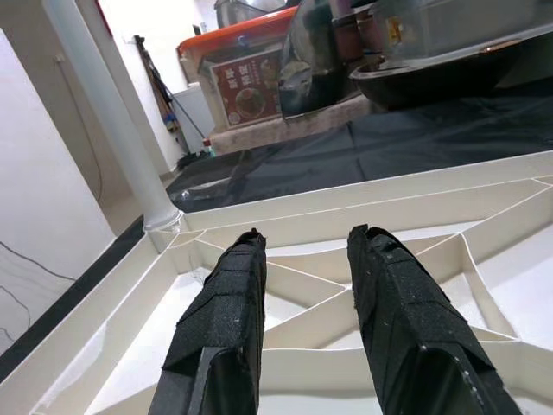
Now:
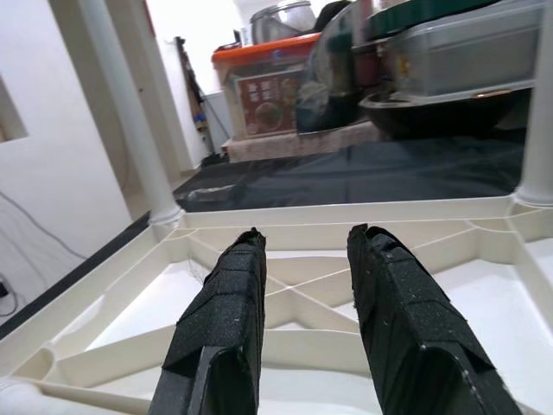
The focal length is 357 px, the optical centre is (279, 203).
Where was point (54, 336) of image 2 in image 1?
[46, 390]
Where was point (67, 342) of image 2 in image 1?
[67, 399]
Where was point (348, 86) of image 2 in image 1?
[331, 63]
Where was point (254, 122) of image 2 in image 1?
[235, 111]
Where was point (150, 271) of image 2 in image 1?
[157, 288]
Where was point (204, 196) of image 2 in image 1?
[199, 193]
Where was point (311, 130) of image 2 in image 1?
[297, 112]
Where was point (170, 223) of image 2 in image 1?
[169, 227]
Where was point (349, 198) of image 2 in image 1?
[367, 175]
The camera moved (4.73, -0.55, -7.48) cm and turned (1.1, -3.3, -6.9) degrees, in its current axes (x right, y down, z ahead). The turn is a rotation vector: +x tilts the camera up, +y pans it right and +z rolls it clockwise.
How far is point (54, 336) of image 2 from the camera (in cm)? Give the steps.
Match in image 1: (46, 390)
Lens distortion: small
With the camera's turn undone = (46, 390) rotated by (-1.1, 3.3, 6.9) degrees = (52, 364)
Shift in y = 364 - 336 = 28 px
Pixels from centre = 364 - 203 = 161 px
Depth = (focal length * move down - pixels from centre * move ahead) / shift = (357 * (-0.55) - 161 * (-7.48)) / 28 = (-196.35 - (-1204.28)) / 28 = 1007.93 / 28 = 36.0 cm
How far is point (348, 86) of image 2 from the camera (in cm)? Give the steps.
Match in image 1: (331, 63)
Lens distortion: small
With the camera's turn undone = (331, 63) rotated by (-1.1, 3.3, 6.9) degrees = (368, 78)
Shift in x = 368 - 348 = 20 px
Pixels from centre = 368 - 279 = 89 px
Depth = (focal length * move right - pixels from centre * move ahead) / shift = (357 * 4.73 - 89 * (-7.48)) / 20 = (1688.61 - (-665.72)) / 20 = 2354.33 / 20 = 117.7 cm
